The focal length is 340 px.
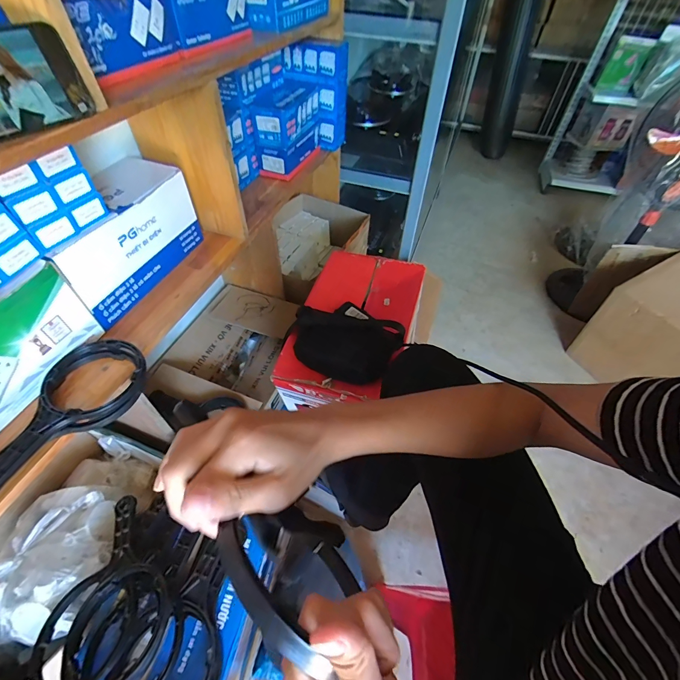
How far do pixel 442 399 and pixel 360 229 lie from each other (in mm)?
935

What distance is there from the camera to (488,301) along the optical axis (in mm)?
1631

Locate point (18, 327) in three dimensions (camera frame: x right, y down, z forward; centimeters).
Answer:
(-41.4, -1.7, 43.9)

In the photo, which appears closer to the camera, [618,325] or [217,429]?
[217,429]

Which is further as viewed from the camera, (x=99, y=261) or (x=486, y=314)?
(x=486, y=314)

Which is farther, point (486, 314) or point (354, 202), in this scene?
point (486, 314)

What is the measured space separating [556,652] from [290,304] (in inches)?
34.22

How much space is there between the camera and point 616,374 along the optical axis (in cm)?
122.6

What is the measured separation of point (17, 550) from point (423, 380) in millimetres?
672

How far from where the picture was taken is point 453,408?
1.130ft

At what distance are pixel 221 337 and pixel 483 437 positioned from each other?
793 millimetres

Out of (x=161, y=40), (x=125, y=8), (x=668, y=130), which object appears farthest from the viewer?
(x=668, y=130)

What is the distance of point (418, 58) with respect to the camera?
62.62 inches

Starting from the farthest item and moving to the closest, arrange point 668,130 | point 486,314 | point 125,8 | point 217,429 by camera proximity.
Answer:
point 486,314
point 668,130
point 125,8
point 217,429

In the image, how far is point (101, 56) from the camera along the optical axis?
427mm

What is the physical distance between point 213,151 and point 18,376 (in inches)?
18.27

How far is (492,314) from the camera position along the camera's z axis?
1569 millimetres

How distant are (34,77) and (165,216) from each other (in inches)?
11.29

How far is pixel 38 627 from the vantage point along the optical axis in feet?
1.596

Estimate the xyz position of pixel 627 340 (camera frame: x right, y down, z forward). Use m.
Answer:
(0.957, 0.001, 1.134)

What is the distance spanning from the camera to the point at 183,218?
0.673 metres

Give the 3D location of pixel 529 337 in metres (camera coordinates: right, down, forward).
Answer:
(0.825, -0.009, 1.480)

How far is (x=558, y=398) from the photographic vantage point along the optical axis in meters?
0.349
